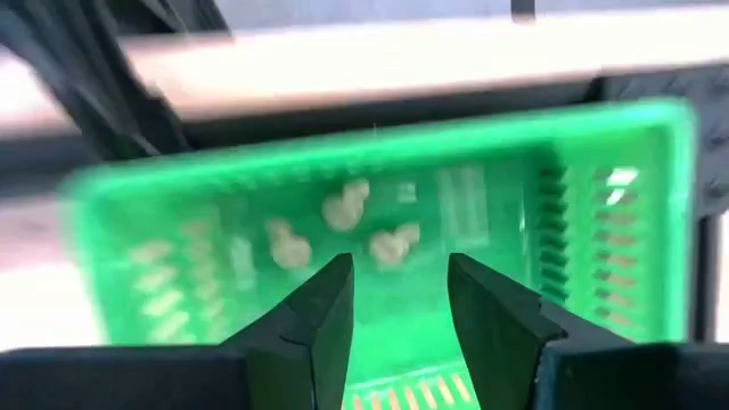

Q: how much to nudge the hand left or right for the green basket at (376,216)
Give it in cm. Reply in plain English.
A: The horizontal offset in the image from the tool tip to the green basket at (376,216) is 0.9 centimeters to the left.
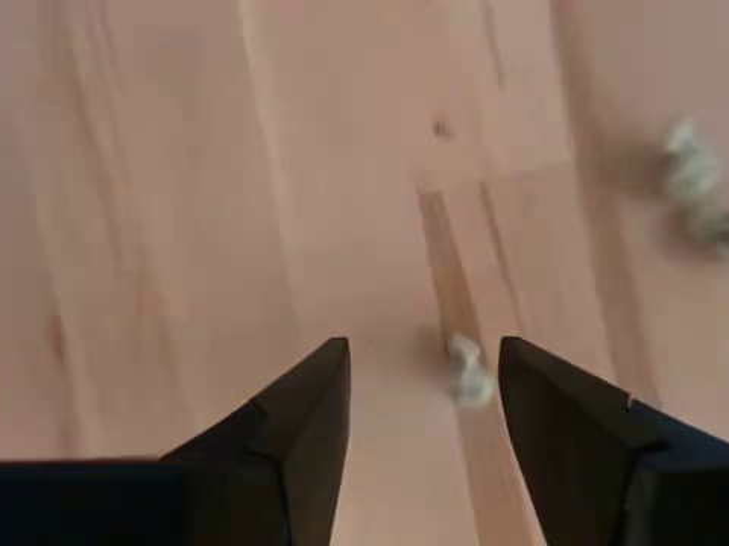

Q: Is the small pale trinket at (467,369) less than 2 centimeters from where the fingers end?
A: No.
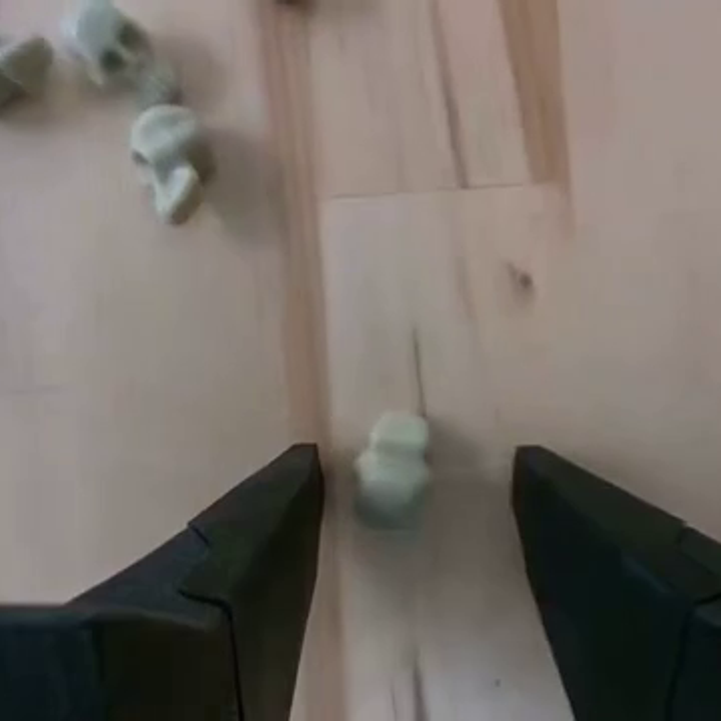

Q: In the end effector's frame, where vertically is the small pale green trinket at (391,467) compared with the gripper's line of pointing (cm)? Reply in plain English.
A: In end-effector coordinates, the vertical delta from the gripper's pointing axis to the small pale green trinket at (391,467) is 0.3 centimeters up.
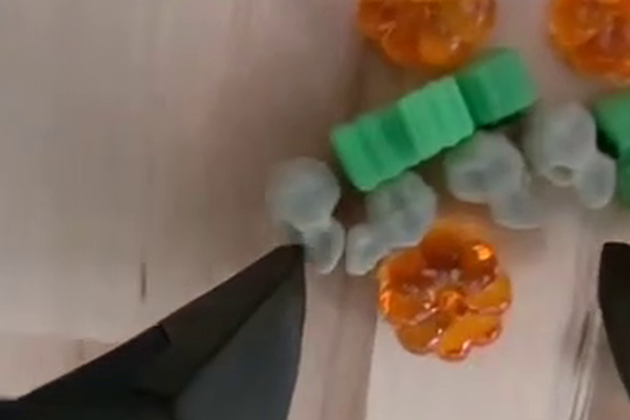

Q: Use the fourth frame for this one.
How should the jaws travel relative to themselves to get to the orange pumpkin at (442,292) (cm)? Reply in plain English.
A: Getting the fingertips onto the orange pumpkin at (442,292) requires moving 0.4 centimeters to the left, 0.5 centimeters down and 0.1 centimeters back.
